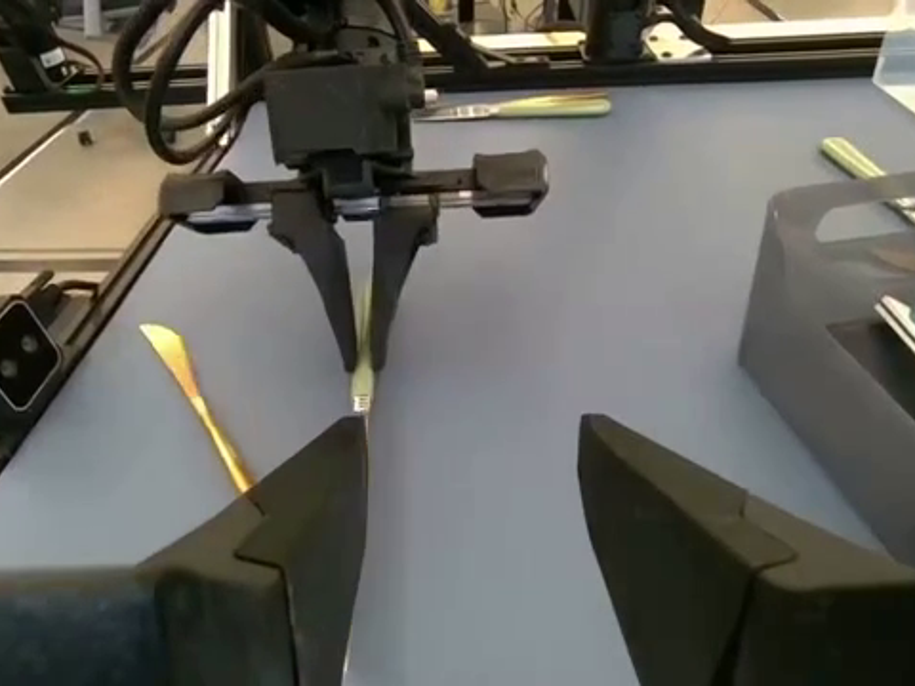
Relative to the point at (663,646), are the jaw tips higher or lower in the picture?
Higher
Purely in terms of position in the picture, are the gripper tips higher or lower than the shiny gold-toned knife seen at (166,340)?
Lower
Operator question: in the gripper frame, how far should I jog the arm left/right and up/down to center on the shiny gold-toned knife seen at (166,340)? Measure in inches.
Left by 6.0 inches, then down by 2.7 inches
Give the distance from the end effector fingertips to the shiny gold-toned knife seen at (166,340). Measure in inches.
Approx. 11.5 inches
